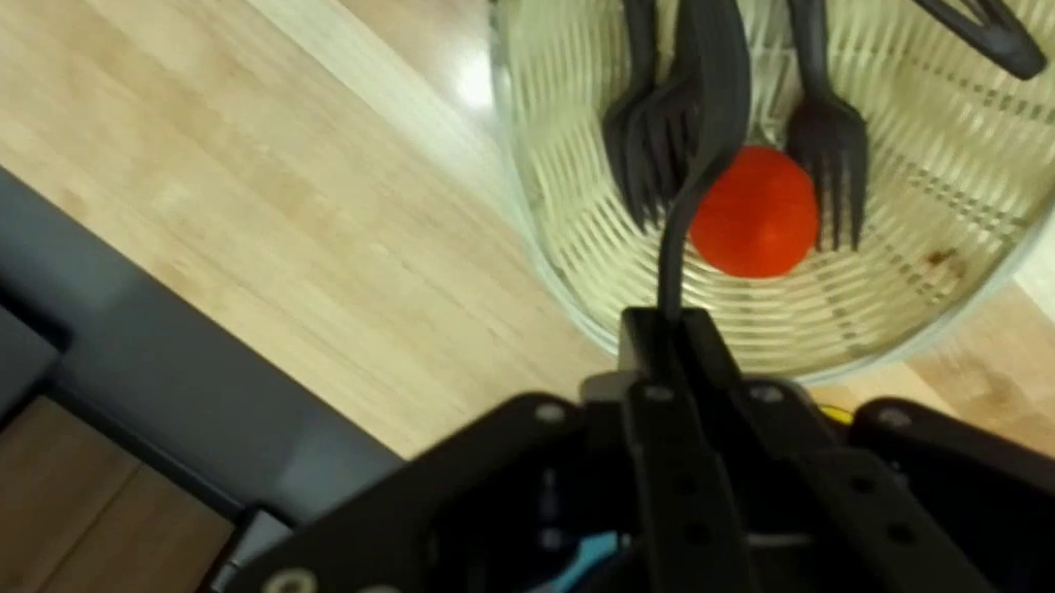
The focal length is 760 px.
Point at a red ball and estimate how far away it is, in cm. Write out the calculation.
Location: (755, 217)
Endpoints: (719, 270), (801, 168)
Span in the image = √((801 − 719)² + (270 − 168)²) = 131 px
Physical span ≈ 4.3 cm
Distance from the camera = focal length × physical span ÷ span in the image = 760 × 4.3 ÷ 131 = 24.9 cm
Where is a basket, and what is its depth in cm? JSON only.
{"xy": [958, 165], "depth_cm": 23.1}
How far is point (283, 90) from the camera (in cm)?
31.4
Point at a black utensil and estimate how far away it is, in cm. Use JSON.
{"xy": [724, 62], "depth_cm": 14.9}
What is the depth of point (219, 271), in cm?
39.0
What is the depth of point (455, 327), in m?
0.375
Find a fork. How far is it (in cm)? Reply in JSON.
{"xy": [829, 154], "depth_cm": 25.3}
